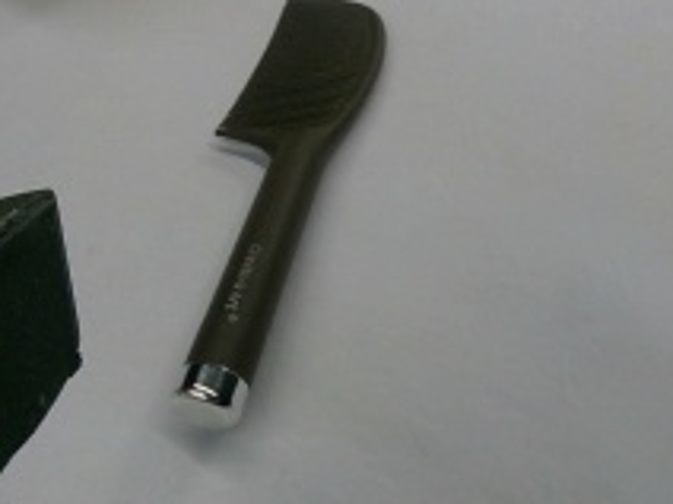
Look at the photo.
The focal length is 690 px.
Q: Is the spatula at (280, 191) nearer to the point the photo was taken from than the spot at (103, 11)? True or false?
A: true
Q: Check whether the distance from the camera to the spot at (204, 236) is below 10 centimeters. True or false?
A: false
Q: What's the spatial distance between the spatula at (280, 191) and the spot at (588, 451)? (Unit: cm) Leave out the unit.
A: 12.1
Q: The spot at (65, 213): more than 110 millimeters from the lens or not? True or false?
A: true
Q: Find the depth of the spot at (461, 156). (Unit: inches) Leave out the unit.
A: 10.2
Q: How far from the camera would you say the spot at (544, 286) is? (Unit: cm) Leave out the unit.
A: 22.0
